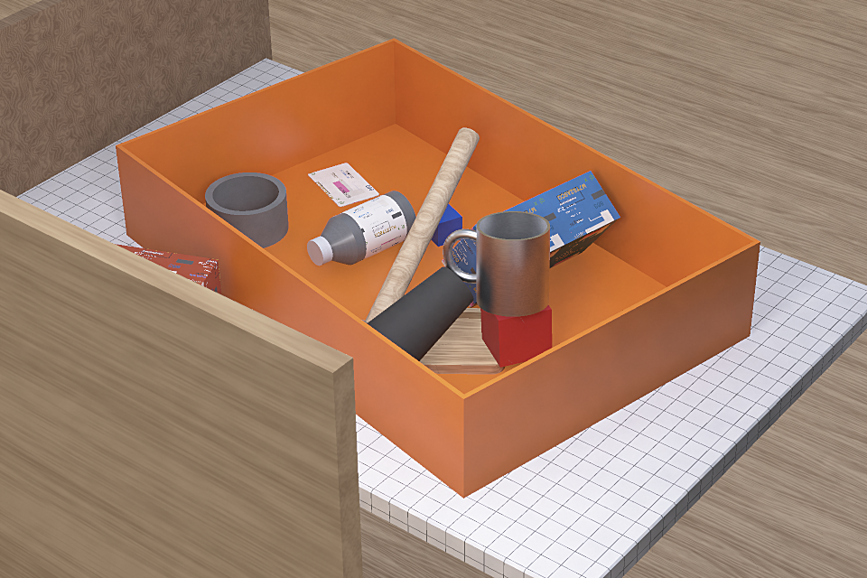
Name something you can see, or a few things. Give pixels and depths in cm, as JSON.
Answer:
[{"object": "mug", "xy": [508, 262], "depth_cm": 180.5}, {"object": "bottle", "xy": [364, 230], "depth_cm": 202.1}]

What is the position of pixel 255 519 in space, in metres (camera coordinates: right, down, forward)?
(-0.126, 0.163, 1.286)

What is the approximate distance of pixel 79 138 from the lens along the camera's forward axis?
223.4 cm

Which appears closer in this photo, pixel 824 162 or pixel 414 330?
pixel 414 330

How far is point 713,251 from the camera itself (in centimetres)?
192.4

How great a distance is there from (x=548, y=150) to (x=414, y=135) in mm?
260

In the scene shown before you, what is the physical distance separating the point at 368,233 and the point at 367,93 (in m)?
0.293

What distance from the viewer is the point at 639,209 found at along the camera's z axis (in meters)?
1.994

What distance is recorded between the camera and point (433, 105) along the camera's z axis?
223.0 cm

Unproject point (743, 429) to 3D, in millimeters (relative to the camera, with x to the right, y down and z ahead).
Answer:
(308, 139, 1810)

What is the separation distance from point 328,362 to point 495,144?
103.5 cm

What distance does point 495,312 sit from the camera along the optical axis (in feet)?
6.017

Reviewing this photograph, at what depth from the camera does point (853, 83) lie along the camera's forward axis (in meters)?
4.326

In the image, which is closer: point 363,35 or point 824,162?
point 824,162

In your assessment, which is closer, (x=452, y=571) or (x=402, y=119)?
(x=402, y=119)

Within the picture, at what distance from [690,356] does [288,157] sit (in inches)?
23.63

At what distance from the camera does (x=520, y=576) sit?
1656mm

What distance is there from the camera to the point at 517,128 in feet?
6.932
